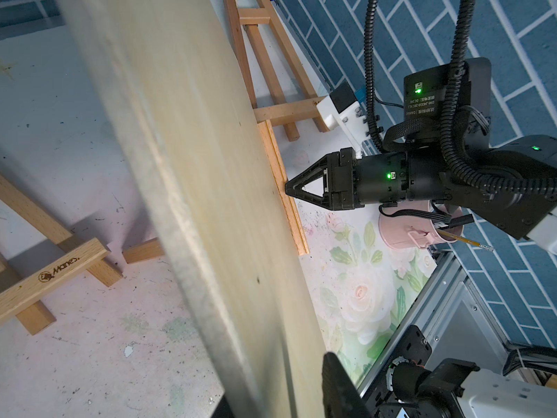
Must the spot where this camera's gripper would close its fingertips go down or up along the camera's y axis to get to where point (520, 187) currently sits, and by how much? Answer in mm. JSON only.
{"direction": "up", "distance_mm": 72}

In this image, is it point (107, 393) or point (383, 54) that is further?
point (383, 54)

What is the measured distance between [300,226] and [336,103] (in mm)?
165

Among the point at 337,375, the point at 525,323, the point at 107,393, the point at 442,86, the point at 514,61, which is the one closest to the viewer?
the point at 337,375

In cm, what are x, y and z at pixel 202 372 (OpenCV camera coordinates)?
(-10.6, 21.6, 32.3)

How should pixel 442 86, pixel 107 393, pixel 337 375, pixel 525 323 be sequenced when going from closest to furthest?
pixel 337 375 → pixel 442 86 → pixel 107 393 → pixel 525 323

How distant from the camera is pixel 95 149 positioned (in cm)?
34.1

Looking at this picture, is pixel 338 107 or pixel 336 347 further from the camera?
pixel 336 347

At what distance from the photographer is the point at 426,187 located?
0.240 meters

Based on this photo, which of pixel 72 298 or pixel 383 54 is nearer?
pixel 72 298

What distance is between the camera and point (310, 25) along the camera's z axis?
535 millimetres

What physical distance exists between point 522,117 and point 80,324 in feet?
2.235

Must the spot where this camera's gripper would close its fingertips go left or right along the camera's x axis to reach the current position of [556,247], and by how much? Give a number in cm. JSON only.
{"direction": "right", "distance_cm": 20.8}

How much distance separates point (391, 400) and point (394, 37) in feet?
2.015

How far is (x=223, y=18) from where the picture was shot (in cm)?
46.9

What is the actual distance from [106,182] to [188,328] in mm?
221

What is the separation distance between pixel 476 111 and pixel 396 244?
0.332 metres

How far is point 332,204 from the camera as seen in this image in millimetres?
279

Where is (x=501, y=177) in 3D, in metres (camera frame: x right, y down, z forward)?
(0.180, -0.024, 0.182)

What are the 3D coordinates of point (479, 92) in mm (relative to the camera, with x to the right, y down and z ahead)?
(180, -97, 207)

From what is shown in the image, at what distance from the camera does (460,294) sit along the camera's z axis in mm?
538

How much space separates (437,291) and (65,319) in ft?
2.192

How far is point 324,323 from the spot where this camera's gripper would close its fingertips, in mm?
349

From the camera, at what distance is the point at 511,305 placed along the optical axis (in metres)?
0.509

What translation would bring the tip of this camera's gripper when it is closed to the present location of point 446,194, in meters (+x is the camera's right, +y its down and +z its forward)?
(0.162, -0.069, 0.133)

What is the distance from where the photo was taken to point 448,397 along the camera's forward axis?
0.984ft

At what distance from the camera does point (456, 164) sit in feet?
0.640
